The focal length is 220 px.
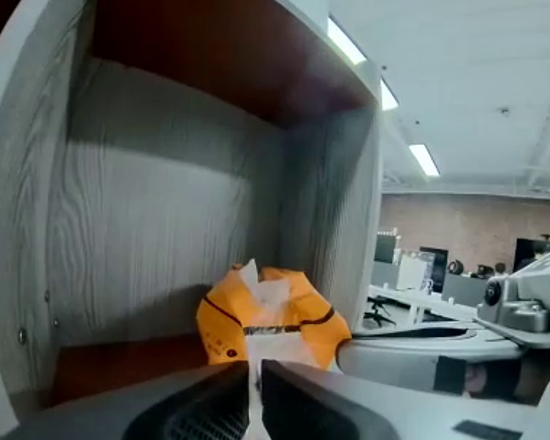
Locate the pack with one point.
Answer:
(280, 317)

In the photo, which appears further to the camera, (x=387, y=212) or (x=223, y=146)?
(x=387, y=212)

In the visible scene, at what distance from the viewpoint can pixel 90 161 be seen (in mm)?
149

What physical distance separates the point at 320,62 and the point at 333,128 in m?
0.085

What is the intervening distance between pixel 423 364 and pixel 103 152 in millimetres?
266

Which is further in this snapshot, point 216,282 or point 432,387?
point 216,282

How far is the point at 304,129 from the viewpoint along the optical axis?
0.275 meters

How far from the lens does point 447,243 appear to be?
3.819 m

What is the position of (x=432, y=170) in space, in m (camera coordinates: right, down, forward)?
(2.811, -0.960, 3.526)

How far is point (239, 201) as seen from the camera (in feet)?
0.832

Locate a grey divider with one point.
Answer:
[12, 240]

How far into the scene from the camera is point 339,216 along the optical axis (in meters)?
0.227

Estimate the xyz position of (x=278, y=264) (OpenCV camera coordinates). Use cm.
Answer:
(0.5, 5.8, 28.4)

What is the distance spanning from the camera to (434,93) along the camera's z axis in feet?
6.358

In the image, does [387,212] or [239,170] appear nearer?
[239,170]

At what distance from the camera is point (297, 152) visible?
281mm

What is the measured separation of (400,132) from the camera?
286.0 centimetres

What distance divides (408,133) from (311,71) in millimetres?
3418

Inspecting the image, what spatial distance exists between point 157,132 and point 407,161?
13.873 feet
